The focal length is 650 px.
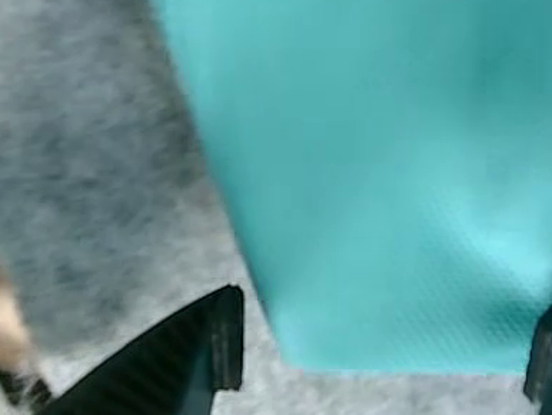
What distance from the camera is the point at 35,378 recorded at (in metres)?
0.161

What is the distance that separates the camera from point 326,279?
0.124 meters

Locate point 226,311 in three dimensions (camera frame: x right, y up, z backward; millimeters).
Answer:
(-9, -18, -115)

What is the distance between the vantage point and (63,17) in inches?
4.60

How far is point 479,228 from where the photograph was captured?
116 millimetres

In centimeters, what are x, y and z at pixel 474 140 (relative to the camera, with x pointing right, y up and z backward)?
(3.4, 1.1, -11.1)

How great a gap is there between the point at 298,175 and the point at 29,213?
0.191ft

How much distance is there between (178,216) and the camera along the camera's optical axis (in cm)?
13.5

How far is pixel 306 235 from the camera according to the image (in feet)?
0.401

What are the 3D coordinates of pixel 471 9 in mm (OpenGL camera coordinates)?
(33, 33, -106)

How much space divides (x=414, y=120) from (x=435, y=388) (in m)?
0.068

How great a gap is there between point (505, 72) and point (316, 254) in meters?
0.047

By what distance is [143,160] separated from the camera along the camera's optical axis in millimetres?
129

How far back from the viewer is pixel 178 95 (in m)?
0.122

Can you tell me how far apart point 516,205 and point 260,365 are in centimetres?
7.0

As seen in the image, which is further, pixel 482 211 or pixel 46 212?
pixel 46 212

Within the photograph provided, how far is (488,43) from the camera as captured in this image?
10.7cm

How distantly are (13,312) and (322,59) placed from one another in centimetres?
9.2

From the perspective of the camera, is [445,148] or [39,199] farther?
[39,199]

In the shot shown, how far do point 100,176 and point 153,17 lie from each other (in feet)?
0.115
